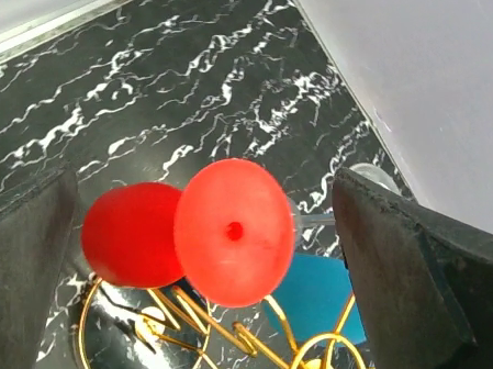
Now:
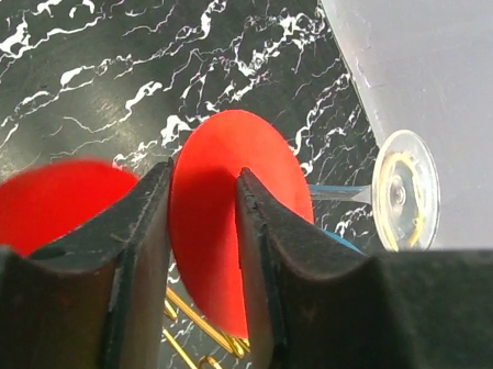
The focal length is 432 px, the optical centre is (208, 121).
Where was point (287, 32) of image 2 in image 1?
[302, 90]
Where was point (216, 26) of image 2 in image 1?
[237, 93]
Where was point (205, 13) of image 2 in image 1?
[226, 83]
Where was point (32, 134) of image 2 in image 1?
[88, 196]
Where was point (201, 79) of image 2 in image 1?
[227, 139]
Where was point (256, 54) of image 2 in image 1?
[275, 112]
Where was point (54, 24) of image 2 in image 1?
[101, 106]
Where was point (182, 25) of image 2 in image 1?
[206, 95]
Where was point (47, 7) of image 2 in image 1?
[95, 93]
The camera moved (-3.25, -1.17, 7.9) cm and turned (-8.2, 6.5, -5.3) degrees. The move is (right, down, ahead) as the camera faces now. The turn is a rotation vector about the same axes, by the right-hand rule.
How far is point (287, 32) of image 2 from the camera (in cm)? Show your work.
Same point in image 1: (302, 90)
Lens distortion: small
With the camera's turn undone = (302, 90) rotated by (8.2, -6.5, 5.3) degrees = (258, 35)
Parallax in x = 258 - 287 = -29 px
Pixels from centre = 258 - 208 = 50 px
Depth = (focal length · move right - pixels from centre · move ahead) / parallax = (432 · (-3.25) - 50 · 7.9) / (-29) = (-1404 - 395) / (-29) = -1799 / (-29) = 62.0 cm
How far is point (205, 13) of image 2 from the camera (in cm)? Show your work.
Same point in image 1: (226, 83)
Lens distortion: small
With the camera's turn undone = (226, 83) rotated by (8.2, -6.5, 5.3) degrees = (183, 19)
Parallax in x = 183 - 205 = -22 px
Pixels from centre = 183 - 208 = -25 px
Depth = (focal length · move right - pixels from centre · move ahead) / parallax = (432 · (-3.25) - (-25) · 7.9) / (-22) = (-1404 - (-197.5)) / (-22) = -1206.5 / (-22) = 54.8 cm
